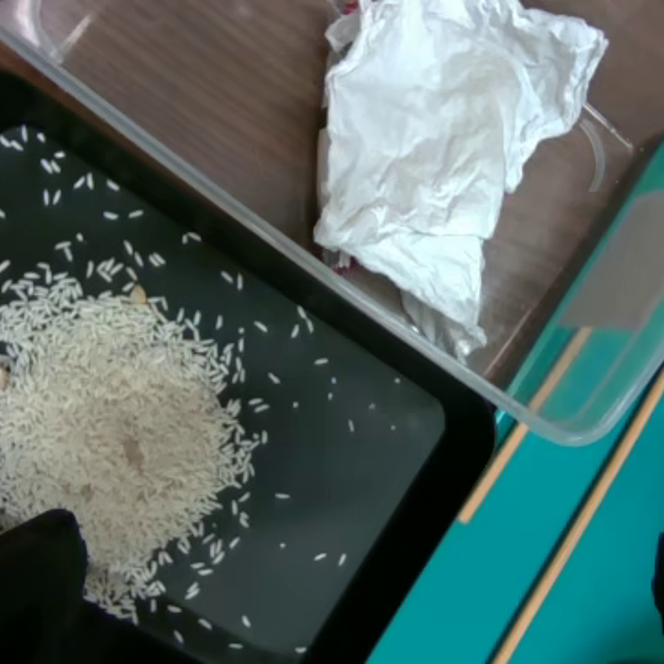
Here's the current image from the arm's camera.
[request] As the frame is displayed, does the tissue @ 458,80 sit down or up from the black tray @ 410,467?
A) down
B) up
[reply] B
[request] Horizontally in the frame, is the hand to the right or left of the tissue @ 458,80?
A) right
B) left
[reply] B
[request] quick check: the black tray @ 410,467 to the left of gripper?
A) Yes
B) No
[reply] B
